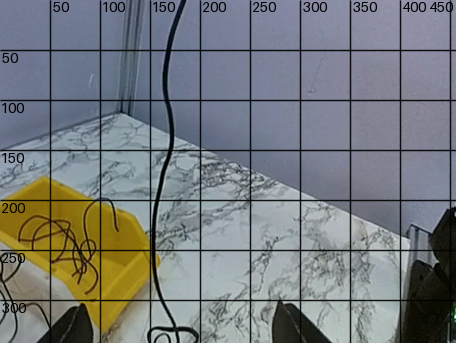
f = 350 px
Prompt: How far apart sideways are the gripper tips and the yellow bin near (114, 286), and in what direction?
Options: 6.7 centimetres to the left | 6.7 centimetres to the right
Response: 6.7 centimetres to the left

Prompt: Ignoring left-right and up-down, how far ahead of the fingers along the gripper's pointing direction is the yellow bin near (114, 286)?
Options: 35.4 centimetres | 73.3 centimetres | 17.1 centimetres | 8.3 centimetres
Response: 17.1 centimetres

